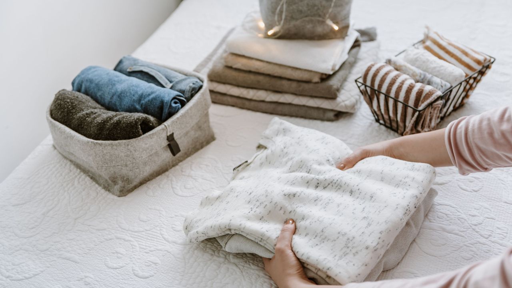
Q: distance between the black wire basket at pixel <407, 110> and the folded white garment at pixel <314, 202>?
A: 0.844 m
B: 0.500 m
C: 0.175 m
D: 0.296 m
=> D
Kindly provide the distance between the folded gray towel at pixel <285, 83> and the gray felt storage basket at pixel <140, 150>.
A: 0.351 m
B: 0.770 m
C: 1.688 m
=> A
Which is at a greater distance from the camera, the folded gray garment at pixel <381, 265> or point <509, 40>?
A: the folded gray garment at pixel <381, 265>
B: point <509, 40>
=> B
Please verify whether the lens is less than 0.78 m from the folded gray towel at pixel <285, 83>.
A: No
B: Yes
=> A
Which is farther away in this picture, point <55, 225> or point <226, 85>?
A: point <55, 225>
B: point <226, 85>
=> B
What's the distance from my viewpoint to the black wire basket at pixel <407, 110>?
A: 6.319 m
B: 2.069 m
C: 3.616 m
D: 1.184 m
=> D
